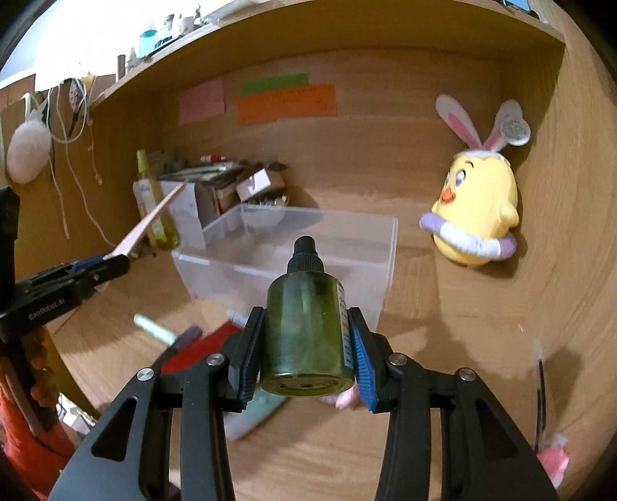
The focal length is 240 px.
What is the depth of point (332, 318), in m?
0.097
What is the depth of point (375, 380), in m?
0.068
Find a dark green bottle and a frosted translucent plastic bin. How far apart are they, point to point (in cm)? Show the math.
Dark green bottle: at (307, 353), depth ~ 8.3 cm
Frosted translucent plastic bin: at (249, 244), depth ~ 41.2 cm
Difference in the image plane ~ 11.2 cm
Depth difference = 41.2 - 8.3 = 32.9 cm
Total distance = sqrt(difference in the image plane**2 + depth difference**2) = sqrt(11.2**2 + 32.9**2) = 34.8 cm
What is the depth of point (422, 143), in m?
0.351
